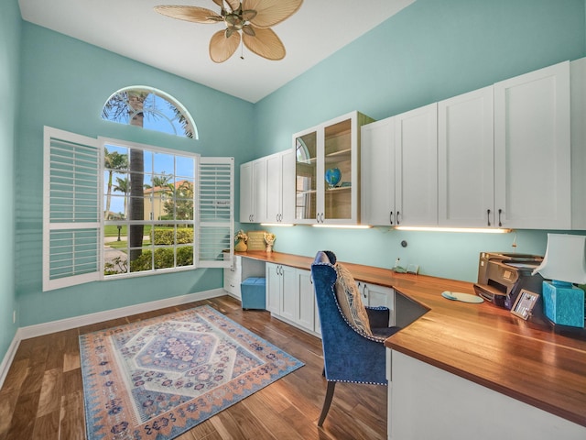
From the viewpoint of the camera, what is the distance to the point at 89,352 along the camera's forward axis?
260cm

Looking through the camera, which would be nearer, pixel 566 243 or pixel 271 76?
pixel 566 243

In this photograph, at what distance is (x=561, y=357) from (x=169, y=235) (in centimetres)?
439

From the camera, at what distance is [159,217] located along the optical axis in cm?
399

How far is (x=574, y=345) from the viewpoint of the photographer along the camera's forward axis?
3.79ft

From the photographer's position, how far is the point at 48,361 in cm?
244

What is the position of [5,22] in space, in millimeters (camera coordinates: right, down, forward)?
(-2549, -1752, 2205)

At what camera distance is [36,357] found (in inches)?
98.4

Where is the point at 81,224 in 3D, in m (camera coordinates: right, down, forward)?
(-2.64, 0.05, 3.11)

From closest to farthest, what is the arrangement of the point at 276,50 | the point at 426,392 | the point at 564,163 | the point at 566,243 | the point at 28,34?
the point at 426,392 → the point at 566,243 → the point at 564,163 → the point at 276,50 → the point at 28,34

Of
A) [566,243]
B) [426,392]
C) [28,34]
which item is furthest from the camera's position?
[28,34]

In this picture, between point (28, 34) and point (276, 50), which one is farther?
point (28, 34)

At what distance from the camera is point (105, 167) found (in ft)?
11.5

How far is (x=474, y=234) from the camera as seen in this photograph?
2213mm

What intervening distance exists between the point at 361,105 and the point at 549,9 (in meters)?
1.66

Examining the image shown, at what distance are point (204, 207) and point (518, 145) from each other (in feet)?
13.2

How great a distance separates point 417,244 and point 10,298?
419 cm

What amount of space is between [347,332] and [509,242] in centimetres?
160

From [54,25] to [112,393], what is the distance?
410 cm

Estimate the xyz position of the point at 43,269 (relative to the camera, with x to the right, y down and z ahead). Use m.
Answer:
(-2.78, 0.54, 2.76)

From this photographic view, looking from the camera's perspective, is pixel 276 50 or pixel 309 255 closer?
pixel 276 50

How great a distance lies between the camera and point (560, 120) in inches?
62.6

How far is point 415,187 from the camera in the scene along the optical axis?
2273mm
